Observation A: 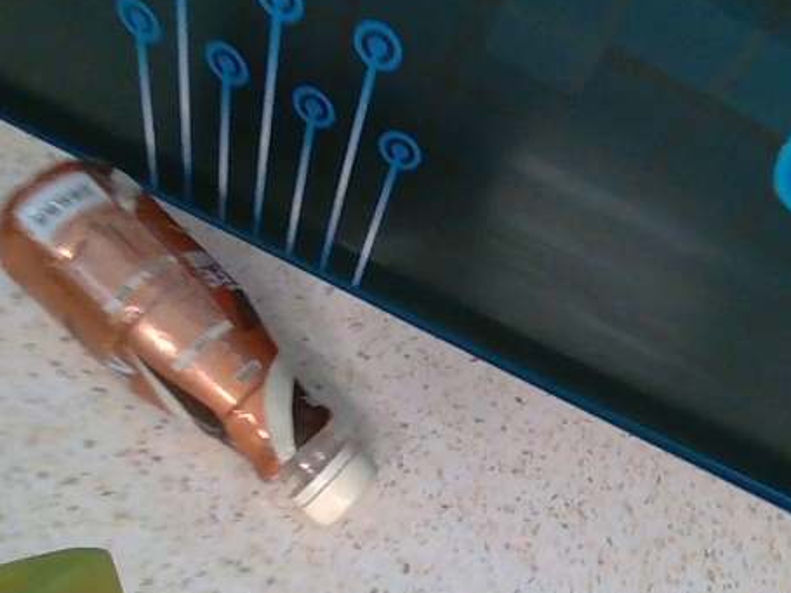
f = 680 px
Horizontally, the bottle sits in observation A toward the left.
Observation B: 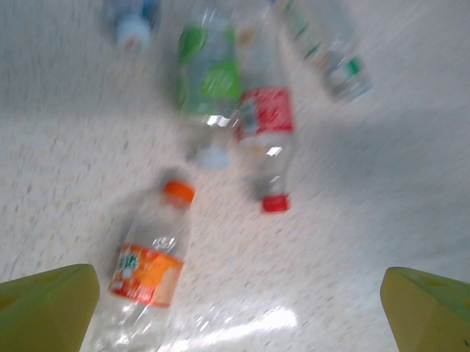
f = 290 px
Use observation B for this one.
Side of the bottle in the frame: left.
